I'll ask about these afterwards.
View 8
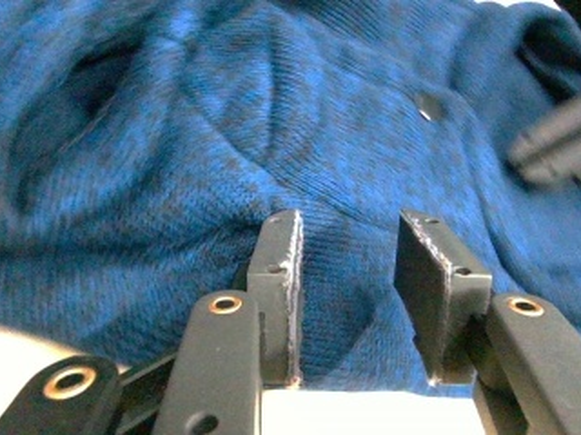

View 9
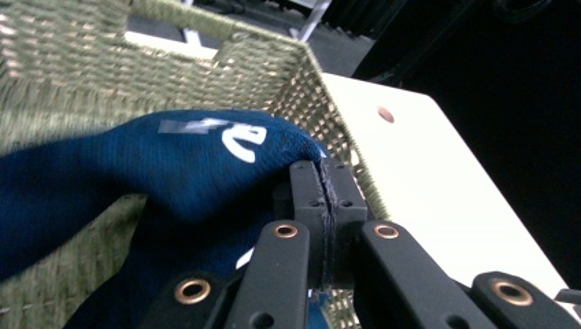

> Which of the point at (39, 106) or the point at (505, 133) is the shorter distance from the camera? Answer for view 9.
point at (39, 106)
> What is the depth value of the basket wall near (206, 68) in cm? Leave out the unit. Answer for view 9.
30.6
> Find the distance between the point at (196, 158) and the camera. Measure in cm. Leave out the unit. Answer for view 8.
10.6
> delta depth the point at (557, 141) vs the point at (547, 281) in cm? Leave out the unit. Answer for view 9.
65.1
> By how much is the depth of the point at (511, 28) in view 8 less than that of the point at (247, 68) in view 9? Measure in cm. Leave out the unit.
12.0
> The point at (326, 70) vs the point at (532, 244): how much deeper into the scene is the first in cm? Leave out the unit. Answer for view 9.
145.3
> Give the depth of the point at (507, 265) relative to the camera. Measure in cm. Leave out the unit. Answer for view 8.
16.0
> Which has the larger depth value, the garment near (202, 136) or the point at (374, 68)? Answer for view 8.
point at (374, 68)
